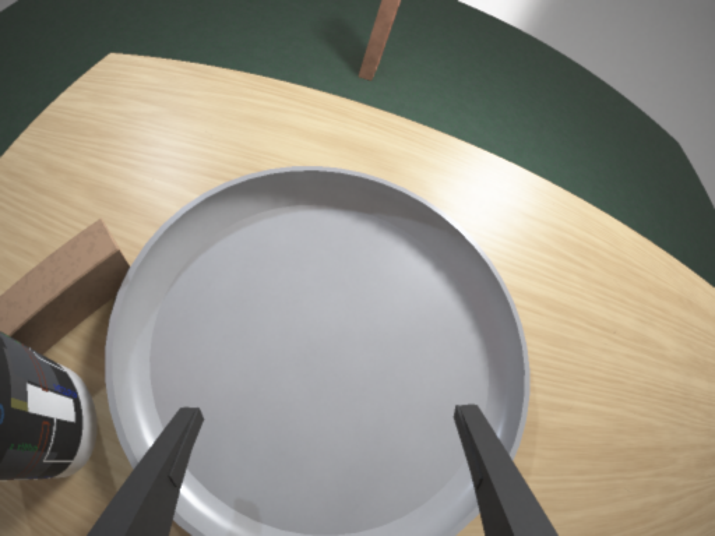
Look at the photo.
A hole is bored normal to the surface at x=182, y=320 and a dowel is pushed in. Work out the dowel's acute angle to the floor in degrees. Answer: around 90°
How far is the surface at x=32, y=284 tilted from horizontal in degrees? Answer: around 0°
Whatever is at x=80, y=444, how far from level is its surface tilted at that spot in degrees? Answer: around 89°
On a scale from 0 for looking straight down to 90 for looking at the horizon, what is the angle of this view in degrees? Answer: around 32°
